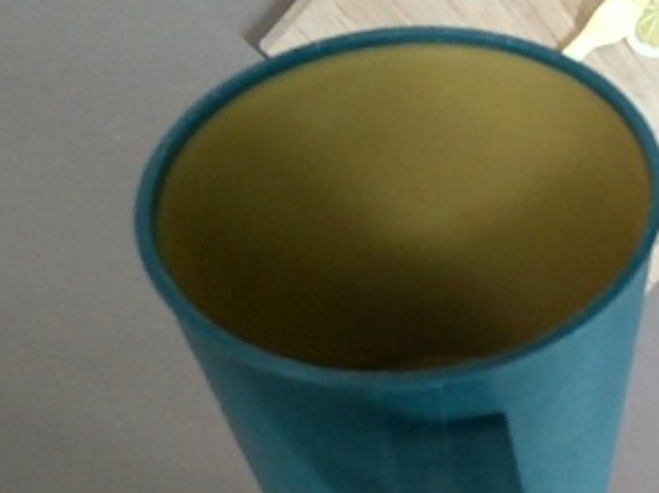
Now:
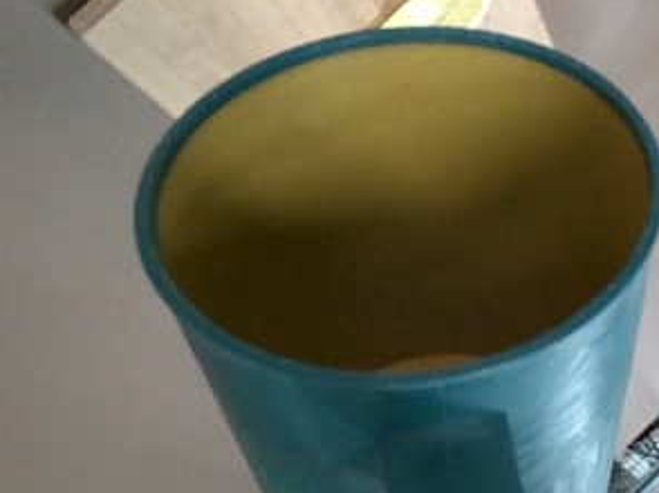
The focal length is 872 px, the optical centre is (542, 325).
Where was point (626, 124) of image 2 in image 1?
moved
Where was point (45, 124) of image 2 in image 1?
hidden
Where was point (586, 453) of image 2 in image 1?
moved
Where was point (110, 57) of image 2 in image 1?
hidden
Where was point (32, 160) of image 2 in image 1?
hidden
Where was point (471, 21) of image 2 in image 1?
out of view
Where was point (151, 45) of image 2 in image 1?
hidden
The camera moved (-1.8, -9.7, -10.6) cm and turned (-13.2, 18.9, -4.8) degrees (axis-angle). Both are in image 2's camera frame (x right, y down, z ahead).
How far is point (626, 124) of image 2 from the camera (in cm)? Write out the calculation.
Same point in image 1: it moved, so can't triangulate
Depth ≈ 15.0 cm
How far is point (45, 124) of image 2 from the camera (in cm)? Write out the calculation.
Same point in image 1: hidden, so can't triangulate
Depth ≈ 46.6 cm
